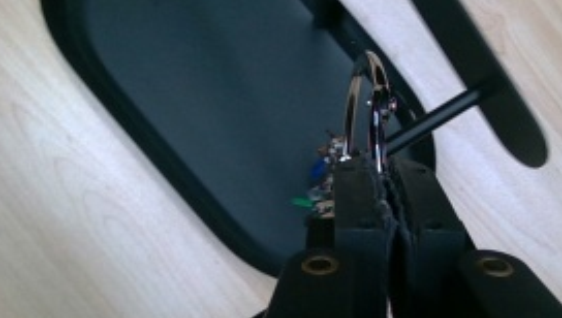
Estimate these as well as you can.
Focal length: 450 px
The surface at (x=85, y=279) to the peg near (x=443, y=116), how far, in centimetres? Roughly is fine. Roughly 28 cm in a straight line.
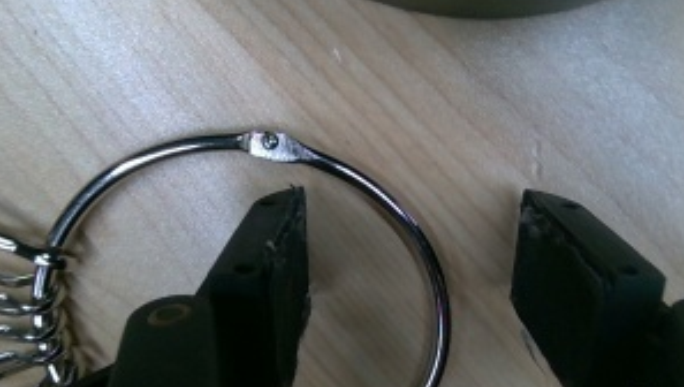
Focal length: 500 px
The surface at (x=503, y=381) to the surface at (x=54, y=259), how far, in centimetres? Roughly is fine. Roughly 11 cm in a straight line.
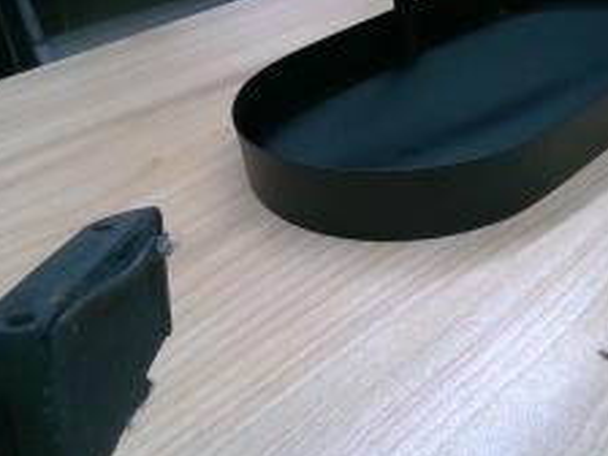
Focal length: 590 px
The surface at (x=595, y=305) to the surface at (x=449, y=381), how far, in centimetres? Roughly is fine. Roughly 5 cm in a straight line.
